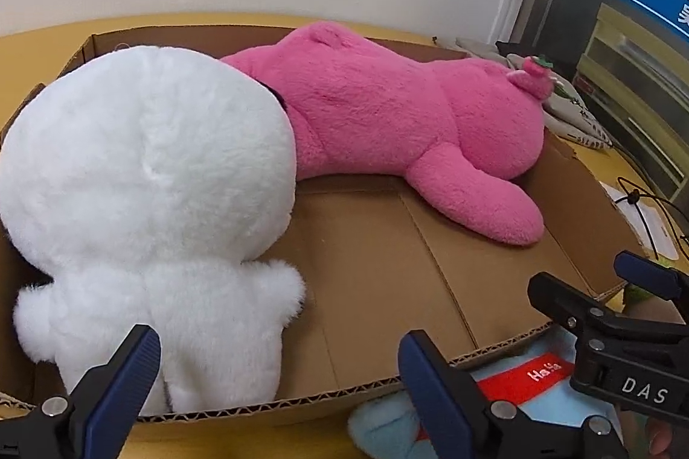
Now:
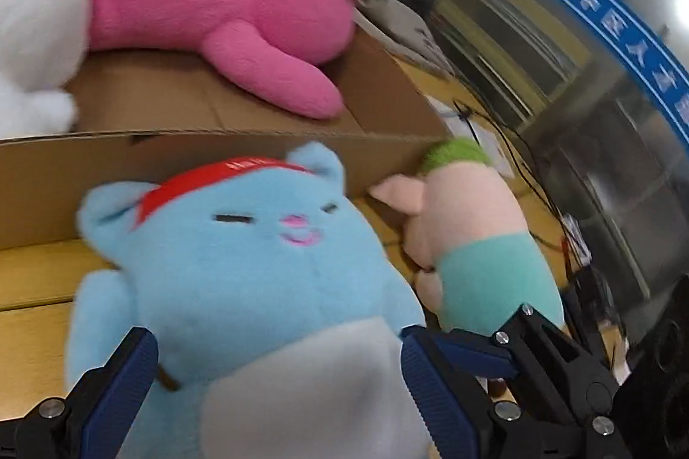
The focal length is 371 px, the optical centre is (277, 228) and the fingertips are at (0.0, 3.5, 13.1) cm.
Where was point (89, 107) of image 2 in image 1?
[303, 257]
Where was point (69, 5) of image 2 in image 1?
[287, 159]
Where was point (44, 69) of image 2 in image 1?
[264, 239]
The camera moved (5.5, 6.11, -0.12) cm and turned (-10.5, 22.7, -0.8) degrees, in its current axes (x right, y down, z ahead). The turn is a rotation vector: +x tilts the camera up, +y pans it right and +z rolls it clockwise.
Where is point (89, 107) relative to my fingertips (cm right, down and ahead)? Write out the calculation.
In image 1: (303, 257)
Lens distortion: too large to triangulate
Estimated depth ≈ 22.4 cm
Right of the camera ≈ -13.1 cm
Down from the camera ≈ -8.5 cm
Offset = (right, down, depth) - fingertips = (-13.1, -8.5, 22.4) - (0.0, 3.5, 13.1) = (-13.1, -12.0, 9.3) cm
If I closed now, would that point be between the fingertips? no
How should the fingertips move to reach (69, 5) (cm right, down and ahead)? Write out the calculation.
In image 1: (287, 159)
Lens distortion: too large to triangulate
Estimated depth ≈ 15.2 cm
Right of the camera ≈ -11.4 cm
Down from the camera ≈ -12.3 cm
Offset = (right, down, depth) - fingertips = (-11.4, -12.3, 15.2) - (0.0, 3.5, 13.1) = (-11.4, -15.8, 2.1) cm
If I closed now, would that point be between the fingertips? no
